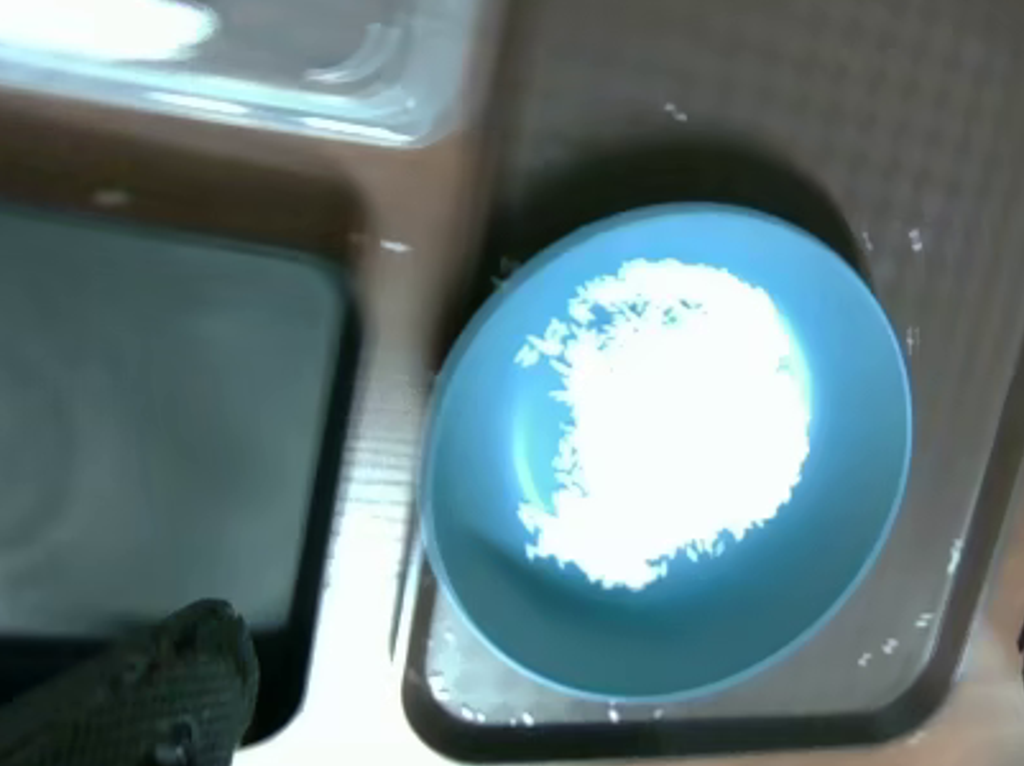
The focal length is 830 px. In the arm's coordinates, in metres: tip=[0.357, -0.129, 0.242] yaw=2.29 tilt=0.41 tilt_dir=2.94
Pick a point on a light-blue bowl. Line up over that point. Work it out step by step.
Light-blue bowl: at (672, 639)
Going straight down, the gripper lands at: (421, 302)
Gap right in the picture ≈ 0.102 m
Gap up in the picture ≈ -0.155 m
Picture right, in the arm's axes = (cos(yaw), sin(yaw)) = (cos(2.29), sin(2.29)) = (-0.659, 0.752)
Picture up, in the arm's axes = (-sin(yaw), cos(yaw)) = (-0.752, -0.659)
Move = gap right · picture right + gap up · picture up = 0.102 · (-0.659, 0.752) + (-0.155) · (-0.752, -0.659) = (0.049, 0.179) m
New position = tip + move = (0.357, -0.129) + (0.049, 0.179) = (0.406, 0.050) m
Length of the move = √(0.049² + 0.179²) = 0.186 m
Lined up before the move (within 0.02 m)? 0.186 ≥ 0.02, so no
